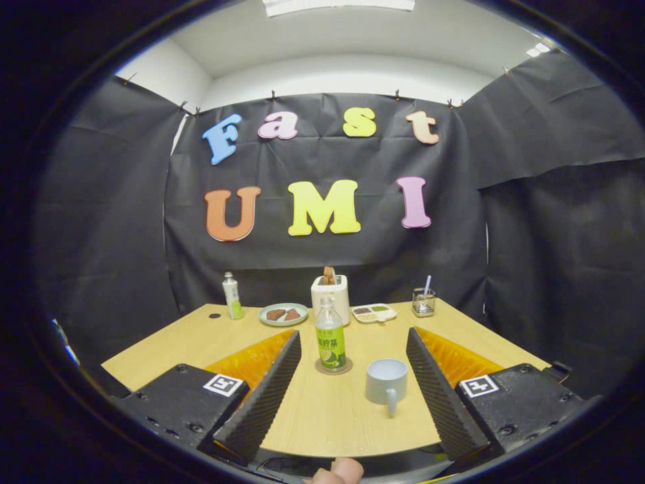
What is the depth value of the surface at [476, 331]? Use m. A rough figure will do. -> 0.47 meters
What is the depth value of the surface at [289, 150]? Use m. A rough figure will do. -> 1.04 meters
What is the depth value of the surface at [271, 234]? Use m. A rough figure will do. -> 1.02 meters
